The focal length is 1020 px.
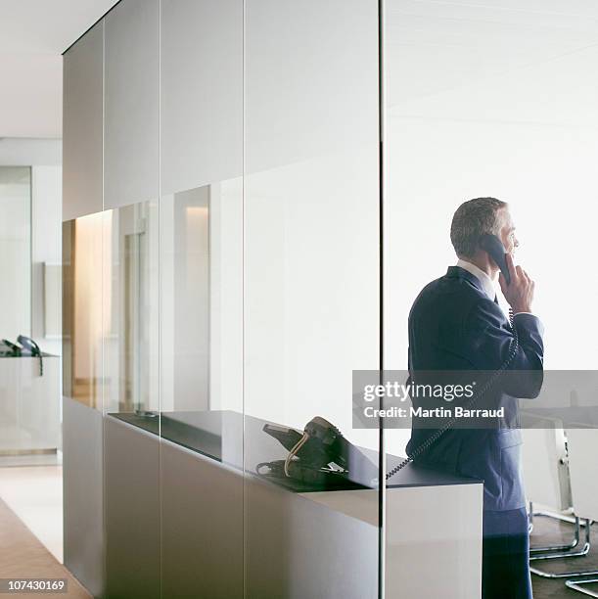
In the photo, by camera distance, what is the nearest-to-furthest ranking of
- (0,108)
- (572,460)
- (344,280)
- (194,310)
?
1. (572,460)
2. (344,280)
3. (194,310)
4. (0,108)

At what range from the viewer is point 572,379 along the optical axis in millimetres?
2078

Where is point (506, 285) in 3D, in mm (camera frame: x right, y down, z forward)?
(438, -30, 2162)

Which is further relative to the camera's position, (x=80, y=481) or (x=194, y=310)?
(x=80, y=481)

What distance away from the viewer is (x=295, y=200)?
2832 millimetres

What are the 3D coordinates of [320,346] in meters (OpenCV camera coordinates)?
(0.06, 0.12, 2.69)

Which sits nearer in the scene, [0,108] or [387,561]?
[387,561]

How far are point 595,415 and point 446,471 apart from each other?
36cm

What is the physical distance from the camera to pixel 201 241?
11.6 feet

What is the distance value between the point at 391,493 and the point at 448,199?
71 cm

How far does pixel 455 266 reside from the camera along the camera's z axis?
2242 millimetres

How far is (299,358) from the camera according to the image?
282 cm

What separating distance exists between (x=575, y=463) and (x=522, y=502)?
0.46ft

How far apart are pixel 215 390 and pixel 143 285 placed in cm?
90

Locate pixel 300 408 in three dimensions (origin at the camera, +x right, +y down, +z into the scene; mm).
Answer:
(5, 298, 2801)

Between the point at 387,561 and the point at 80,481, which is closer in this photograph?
the point at 387,561

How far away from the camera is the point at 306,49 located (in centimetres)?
277

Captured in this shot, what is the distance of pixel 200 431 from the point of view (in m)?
3.60

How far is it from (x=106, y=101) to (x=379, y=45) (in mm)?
2520

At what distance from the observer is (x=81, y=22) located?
4770 mm

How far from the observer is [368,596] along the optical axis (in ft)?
8.13

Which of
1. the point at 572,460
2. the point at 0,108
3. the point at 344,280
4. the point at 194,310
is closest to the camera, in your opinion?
the point at 572,460

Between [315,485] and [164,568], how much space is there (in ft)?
4.47
